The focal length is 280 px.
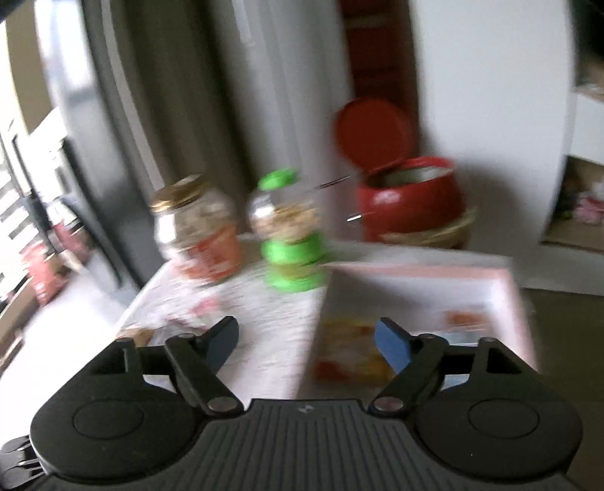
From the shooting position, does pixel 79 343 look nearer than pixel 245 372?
No

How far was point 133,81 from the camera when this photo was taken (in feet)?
1.36

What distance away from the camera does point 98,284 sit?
4.120ft

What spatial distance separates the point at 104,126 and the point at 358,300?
2.190ft

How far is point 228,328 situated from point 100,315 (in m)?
1.54

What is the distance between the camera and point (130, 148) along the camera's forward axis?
0.53m

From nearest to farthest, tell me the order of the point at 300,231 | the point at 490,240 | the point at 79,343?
the point at 300,231
the point at 490,240
the point at 79,343

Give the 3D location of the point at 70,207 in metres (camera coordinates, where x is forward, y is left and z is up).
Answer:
(0.760, 0.876, 0.179)

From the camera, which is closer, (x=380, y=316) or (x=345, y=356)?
(x=345, y=356)

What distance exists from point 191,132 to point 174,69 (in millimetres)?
159

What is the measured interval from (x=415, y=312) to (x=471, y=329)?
0.223 feet

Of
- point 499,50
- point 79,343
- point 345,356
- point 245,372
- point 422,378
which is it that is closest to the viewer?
point 422,378

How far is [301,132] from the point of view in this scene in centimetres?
64.4

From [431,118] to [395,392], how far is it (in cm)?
78.2

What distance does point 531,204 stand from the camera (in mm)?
654

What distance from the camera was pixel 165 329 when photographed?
0.29 metres

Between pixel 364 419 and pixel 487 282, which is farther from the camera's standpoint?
pixel 487 282

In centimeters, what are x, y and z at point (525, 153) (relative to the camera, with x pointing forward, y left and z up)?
(57.1, -61.3, 28.6)

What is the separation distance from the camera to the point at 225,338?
0.12 metres

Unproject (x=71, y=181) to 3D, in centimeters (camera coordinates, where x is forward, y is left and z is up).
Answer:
(65.4, 76.7, 24.2)

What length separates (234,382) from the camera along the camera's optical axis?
0.27 meters

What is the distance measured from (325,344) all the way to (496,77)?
744 millimetres

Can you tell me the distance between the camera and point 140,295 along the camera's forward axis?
402mm
